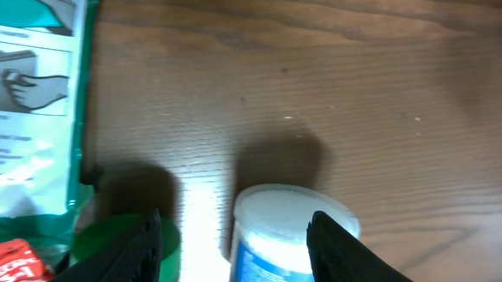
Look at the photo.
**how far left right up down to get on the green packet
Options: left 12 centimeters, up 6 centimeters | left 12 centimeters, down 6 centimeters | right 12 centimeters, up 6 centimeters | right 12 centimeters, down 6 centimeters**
left 12 centimeters, up 6 centimeters

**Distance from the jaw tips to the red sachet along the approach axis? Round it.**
4 centimeters

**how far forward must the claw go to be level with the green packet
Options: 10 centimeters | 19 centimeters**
10 centimeters

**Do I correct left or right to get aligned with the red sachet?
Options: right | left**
left

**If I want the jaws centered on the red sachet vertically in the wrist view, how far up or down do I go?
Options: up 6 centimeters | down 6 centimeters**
down 6 centimeters

